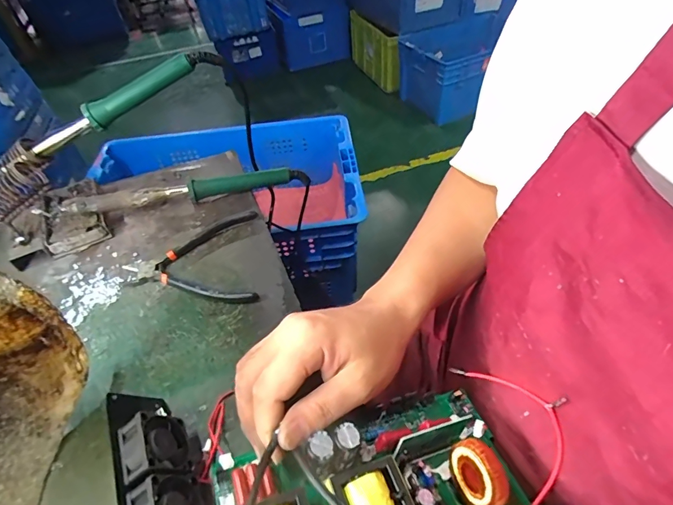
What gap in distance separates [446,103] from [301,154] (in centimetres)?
134.0

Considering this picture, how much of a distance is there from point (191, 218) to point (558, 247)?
40.3cm

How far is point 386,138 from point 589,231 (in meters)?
2.050

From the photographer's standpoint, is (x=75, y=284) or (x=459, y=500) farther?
(x=75, y=284)

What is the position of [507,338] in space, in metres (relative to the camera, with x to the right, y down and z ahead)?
(0.127, 0.064, 0.299)

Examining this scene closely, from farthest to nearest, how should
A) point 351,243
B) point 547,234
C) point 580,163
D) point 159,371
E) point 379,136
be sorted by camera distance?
point 379,136 > point 351,243 > point 159,371 > point 547,234 > point 580,163

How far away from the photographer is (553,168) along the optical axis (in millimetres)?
250

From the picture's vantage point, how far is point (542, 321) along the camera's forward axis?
263 mm

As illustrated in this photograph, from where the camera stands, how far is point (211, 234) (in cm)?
46.9

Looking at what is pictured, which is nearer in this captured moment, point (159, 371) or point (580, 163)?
point (580, 163)

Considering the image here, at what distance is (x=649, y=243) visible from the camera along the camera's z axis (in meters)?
0.183

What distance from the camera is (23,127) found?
128.6 centimetres

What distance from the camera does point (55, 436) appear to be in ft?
1.032

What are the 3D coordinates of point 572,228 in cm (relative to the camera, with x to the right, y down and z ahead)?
(13.4, -1.4, 23.1)

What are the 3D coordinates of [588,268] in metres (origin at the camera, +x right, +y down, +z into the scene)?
(0.136, 0.008, 0.219)

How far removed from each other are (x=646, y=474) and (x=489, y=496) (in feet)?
0.284

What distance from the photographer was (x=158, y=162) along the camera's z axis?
1060 mm

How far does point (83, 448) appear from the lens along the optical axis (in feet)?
1.027

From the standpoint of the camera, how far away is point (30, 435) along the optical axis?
0.306 meters

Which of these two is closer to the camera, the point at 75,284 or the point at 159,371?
the point at 159,371

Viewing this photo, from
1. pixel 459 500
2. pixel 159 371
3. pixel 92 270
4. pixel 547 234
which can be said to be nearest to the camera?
pixel 547 234

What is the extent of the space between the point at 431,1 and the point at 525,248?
8.503 feet

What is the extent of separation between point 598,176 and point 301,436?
0.737 feet
